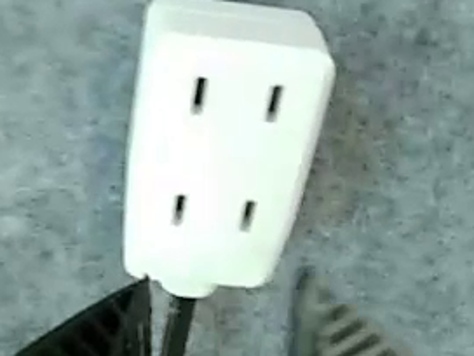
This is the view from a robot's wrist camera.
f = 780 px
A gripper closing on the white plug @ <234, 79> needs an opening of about 3 centimetres.
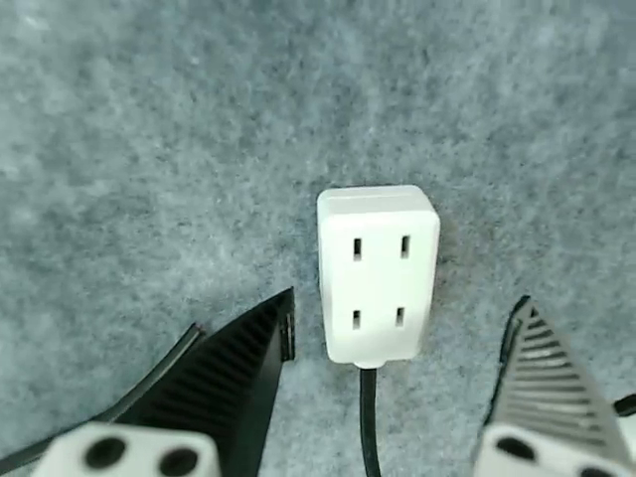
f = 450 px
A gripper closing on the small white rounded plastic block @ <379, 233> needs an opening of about 3 centimetres.
